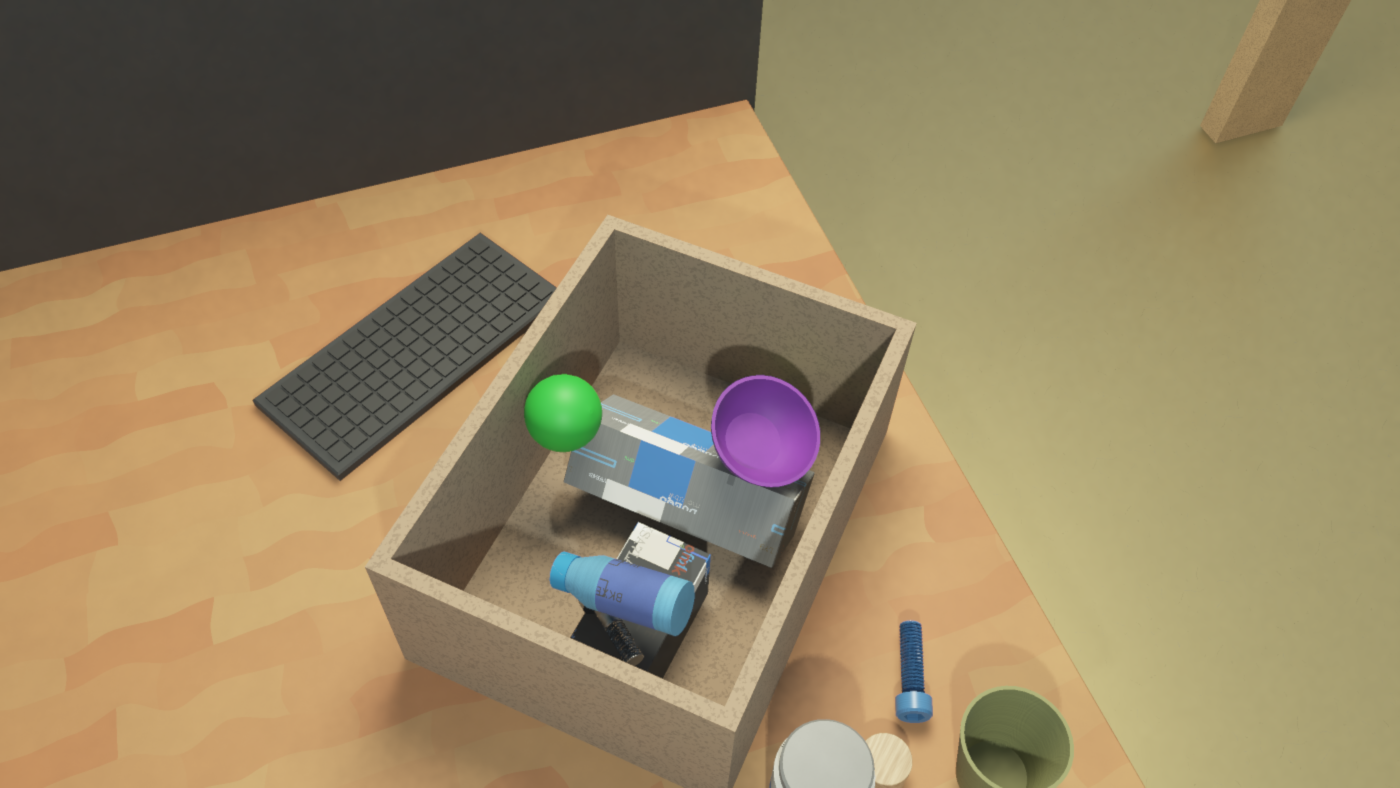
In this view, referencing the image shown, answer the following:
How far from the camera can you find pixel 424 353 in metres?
1.202

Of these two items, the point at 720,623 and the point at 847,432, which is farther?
the point at 847,432

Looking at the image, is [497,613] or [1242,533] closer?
[497,613]

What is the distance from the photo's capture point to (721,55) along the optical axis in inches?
54.62

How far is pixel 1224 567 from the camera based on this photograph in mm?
1837

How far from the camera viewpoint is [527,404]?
101.0 centimetres

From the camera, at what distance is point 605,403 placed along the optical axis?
1.099 metres

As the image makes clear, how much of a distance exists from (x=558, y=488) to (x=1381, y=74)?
2.243 metres

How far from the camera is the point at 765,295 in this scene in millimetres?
1076

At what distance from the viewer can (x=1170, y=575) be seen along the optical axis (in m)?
1.827

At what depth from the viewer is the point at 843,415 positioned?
3.819 ft

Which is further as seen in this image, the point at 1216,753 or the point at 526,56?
the point at 1216,753

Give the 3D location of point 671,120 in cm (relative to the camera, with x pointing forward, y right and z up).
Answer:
(143.2, -3.4, 32.7)

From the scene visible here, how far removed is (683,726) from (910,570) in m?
0.317

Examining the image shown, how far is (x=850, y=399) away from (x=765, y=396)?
124 millimetres

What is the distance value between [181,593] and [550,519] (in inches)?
12.97

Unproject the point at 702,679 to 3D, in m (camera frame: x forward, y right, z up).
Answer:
(1.021, 0.002, -0.243)

